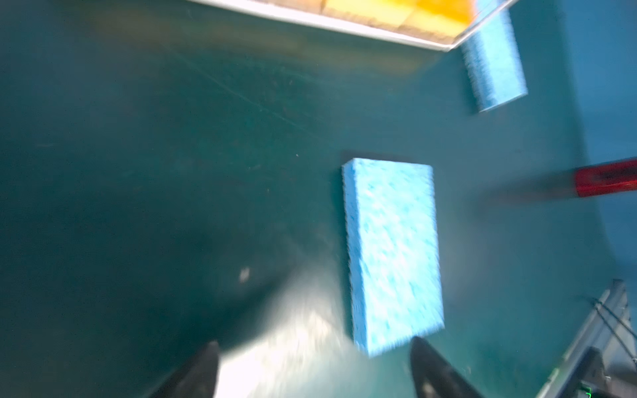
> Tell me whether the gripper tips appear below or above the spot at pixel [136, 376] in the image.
In the image, the gripper tips are above the spot at pixel [136, 376].
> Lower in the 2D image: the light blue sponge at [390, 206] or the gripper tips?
In the 2D image, the gripper tips appear lower than the light blue sponge at [390, 206].
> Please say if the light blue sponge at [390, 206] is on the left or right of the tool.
Easy: right.
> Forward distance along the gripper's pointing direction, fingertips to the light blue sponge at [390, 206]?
0.089 m from the fingertips.
